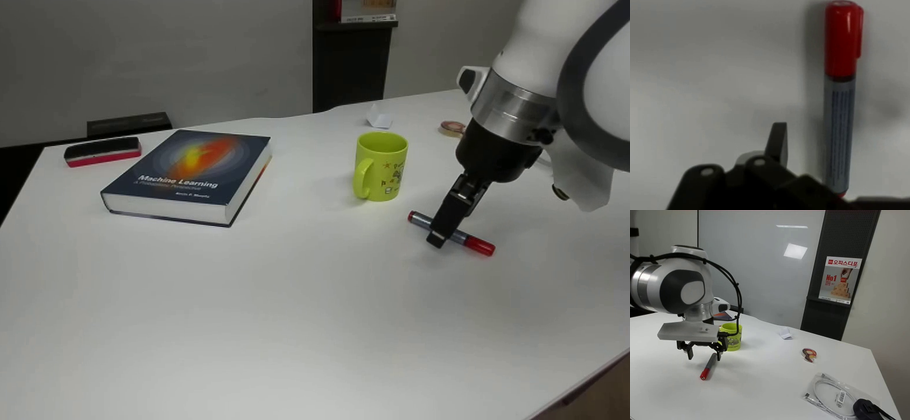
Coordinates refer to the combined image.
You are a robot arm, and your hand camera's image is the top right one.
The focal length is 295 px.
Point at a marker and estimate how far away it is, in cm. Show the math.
Pixel: (840, 109)
Edges: (823, 97), (854, 99)
Size in pixels = √((854 - 823)² + (99 - 97)²) = 31 px
Real size ≈ 1.8 cm
Distance from the camera = focal length × real size / size in pixels = 295 × 1.8 / 31 = 17.1 cm
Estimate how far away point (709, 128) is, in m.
0.200
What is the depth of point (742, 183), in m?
0.112
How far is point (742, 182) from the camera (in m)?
0.112
